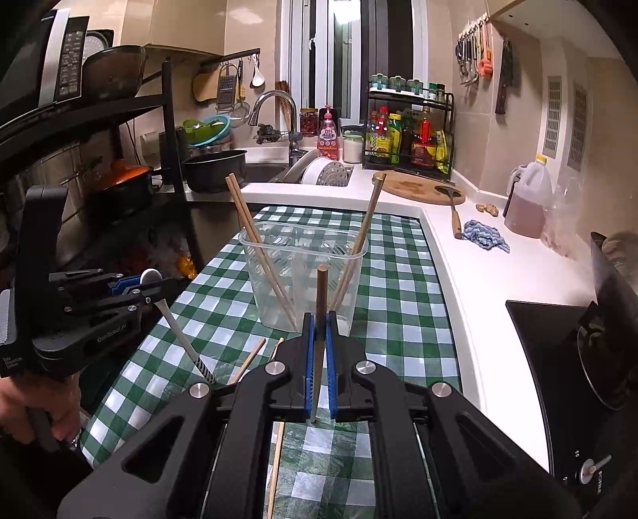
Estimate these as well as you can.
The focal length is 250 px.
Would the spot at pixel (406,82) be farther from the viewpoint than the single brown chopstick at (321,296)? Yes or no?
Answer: Yes
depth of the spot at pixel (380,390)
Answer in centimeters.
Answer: The camera is 6.8 cm from the spot at pixel (380,390).
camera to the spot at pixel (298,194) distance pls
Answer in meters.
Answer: 0.710 m from the camera.
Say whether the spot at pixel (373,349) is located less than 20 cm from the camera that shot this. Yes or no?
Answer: No
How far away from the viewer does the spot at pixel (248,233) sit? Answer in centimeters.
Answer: Depth: 29.4 cm.
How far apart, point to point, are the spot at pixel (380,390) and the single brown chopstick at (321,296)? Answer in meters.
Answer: approx 0.060 m
